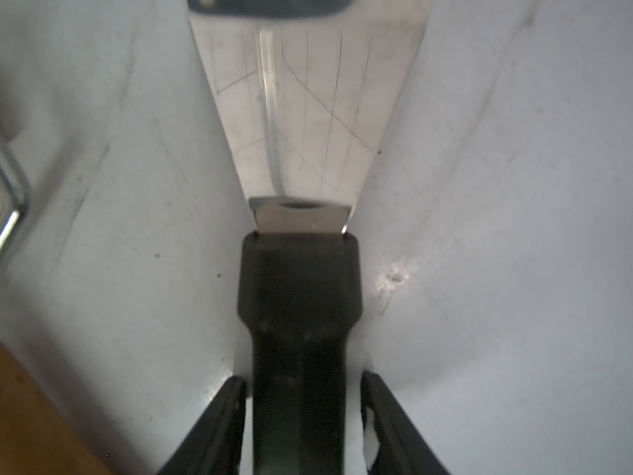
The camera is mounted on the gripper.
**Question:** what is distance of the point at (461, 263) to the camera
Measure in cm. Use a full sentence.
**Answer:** The distance between the lens and the point at (461, 263) is 9 cm.

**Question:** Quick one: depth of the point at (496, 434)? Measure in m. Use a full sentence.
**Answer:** The point at (496, 434) appears at a camera distance of 0.11 m.

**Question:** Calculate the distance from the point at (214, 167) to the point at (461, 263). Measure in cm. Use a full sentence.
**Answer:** The straight-line distance between the point at (214, 167) and the point at (461, 263) is 8 cm.

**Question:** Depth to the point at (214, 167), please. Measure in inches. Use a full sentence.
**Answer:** The distance from the camera to the point at (214, 167) is 3 in.

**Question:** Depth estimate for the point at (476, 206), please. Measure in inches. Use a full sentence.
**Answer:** The z-distance from the camera to the point at (476, 206) is 3 in.

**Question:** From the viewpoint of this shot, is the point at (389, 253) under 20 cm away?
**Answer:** yep

